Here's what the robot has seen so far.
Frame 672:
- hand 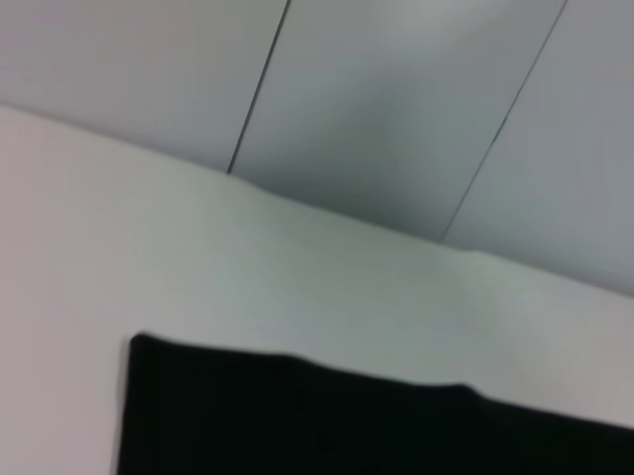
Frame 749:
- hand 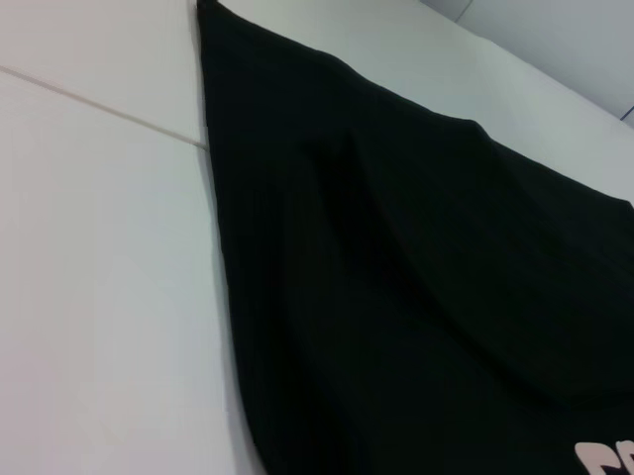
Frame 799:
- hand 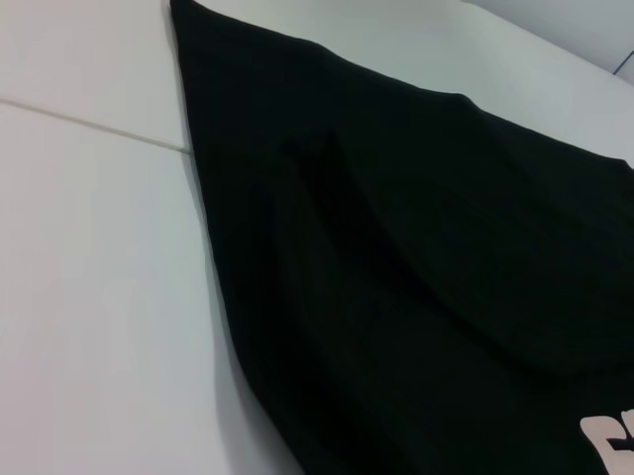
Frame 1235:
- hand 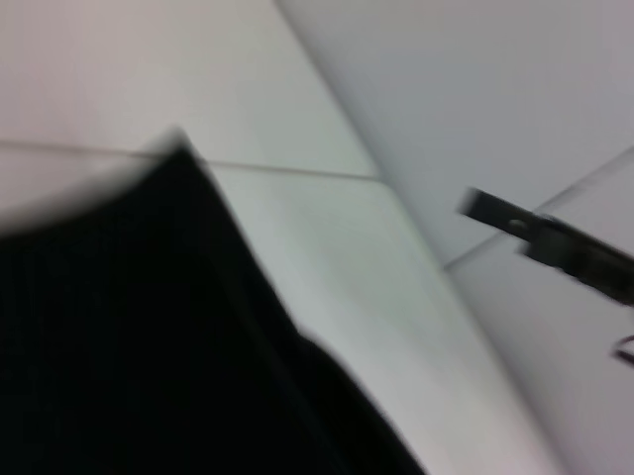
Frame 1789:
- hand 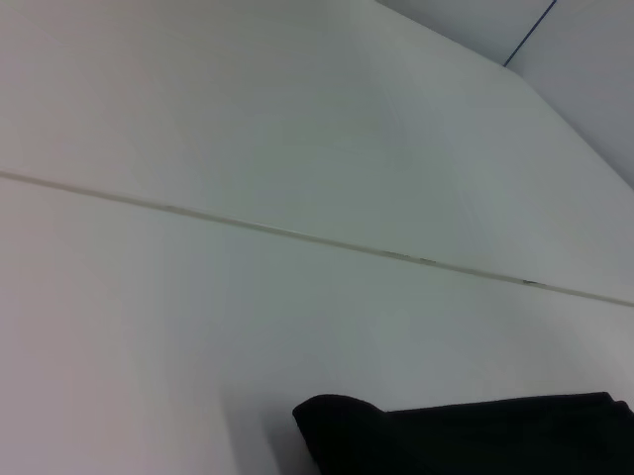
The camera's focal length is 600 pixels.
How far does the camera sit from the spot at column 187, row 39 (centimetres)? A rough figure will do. 45 centimetres
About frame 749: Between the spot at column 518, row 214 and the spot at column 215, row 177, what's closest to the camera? the spot at column 215, row 177
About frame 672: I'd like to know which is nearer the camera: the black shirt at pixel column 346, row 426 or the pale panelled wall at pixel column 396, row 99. the black shirt
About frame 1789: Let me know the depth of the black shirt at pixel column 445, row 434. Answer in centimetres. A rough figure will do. 26 centimetres
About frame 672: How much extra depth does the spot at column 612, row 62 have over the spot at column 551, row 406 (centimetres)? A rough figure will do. 29 centimetres
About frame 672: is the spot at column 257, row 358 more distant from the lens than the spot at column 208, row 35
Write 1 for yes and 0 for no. 0
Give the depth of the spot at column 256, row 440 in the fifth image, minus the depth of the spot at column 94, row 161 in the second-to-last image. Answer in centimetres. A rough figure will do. -20 centimetres
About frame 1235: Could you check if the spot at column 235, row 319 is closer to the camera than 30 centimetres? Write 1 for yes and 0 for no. 0
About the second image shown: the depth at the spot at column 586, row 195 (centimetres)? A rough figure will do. 61 centimetres
